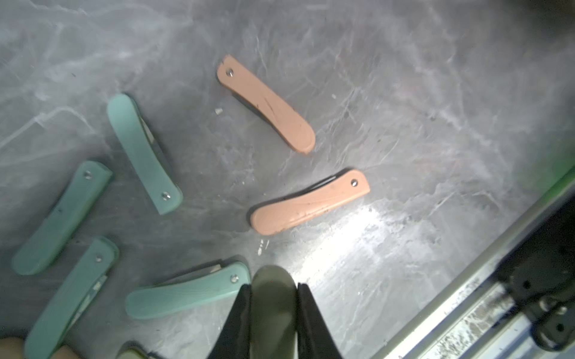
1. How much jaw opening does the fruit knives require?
Somewhere near 20 mm.
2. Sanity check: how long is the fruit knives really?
It measures roughly 100 mm.
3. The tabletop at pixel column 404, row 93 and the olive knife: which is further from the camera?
It would be the tabletop.
